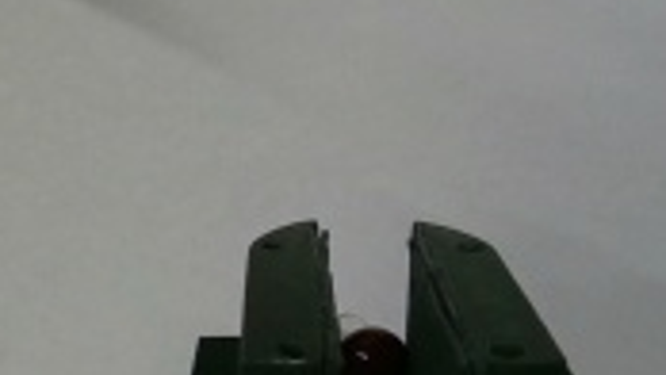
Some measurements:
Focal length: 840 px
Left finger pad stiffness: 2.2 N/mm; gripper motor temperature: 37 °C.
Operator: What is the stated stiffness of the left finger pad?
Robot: The stated stiffness of the left finger pad is 2.2 N/mm.
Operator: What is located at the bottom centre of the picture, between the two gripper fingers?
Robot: A dark red, shiny round object
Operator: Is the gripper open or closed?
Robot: Partly open
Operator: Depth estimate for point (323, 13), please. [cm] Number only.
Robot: 18.0
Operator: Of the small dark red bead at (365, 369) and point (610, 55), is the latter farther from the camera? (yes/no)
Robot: Yes
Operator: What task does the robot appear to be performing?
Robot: The robot appears to be picking up or holding a small round object.
